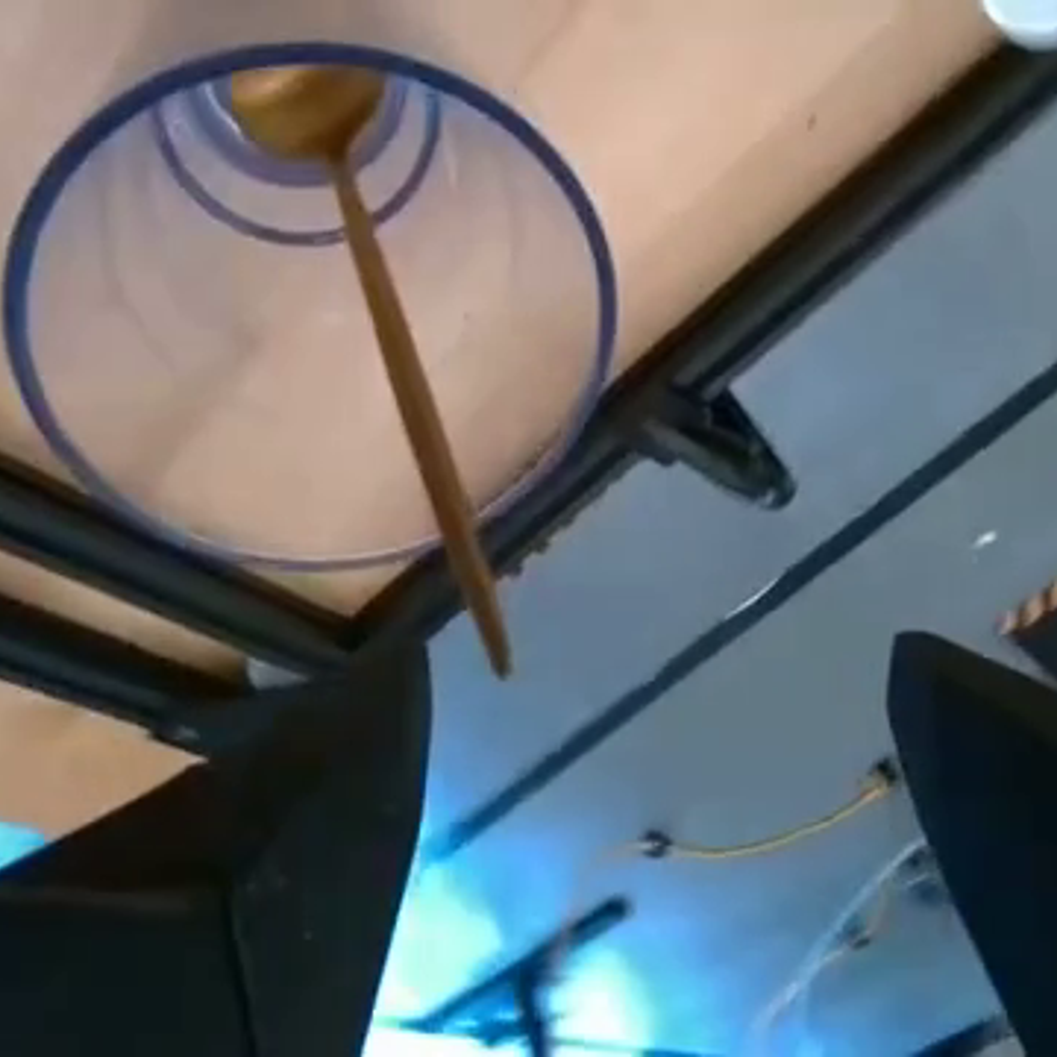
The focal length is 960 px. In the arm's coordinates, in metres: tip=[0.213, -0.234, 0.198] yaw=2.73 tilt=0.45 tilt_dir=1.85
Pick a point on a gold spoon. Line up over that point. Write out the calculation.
Gold spoon: at (303, 107)
Spot straight below the gripper: (388, 157)
Error right in the picture ≈ -0.019 m
Error up in the picture ≈ 0.016 m
Picture right, in the arm's axes = (cos(yaw), sin(yaw)) = (cos(2.73), sin(2.73)) = (-0.916, 0.400)
Picture up, in the arm's axes = (-sin(yaw), cos(yaw)) = (-0.400, -0.916)
Move = error right × picture right + error up × picture up = -0.019 × (-0.916, 0.400) + 0.016 × (-0.400, -0.916) = (0.011, -0.022) m
Goal = tip + move = (0.213, -0.234) + (0.011, -0.022) = (0.224, -0.256) m
Distance to move = √(0.011² + (-0.022)²) = 0.025 m
Already lined up (within 0.02 m)? 0.025 ≥ 0.02, so no
